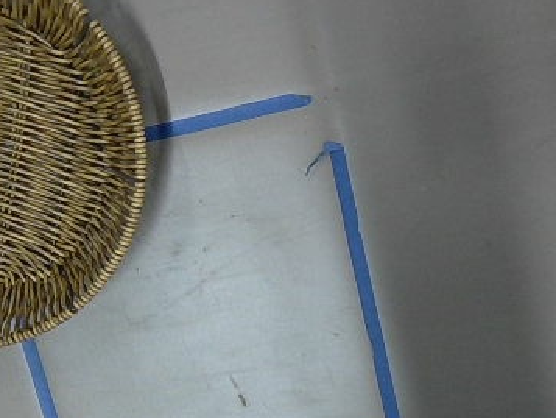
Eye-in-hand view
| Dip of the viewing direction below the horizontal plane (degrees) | 80 |
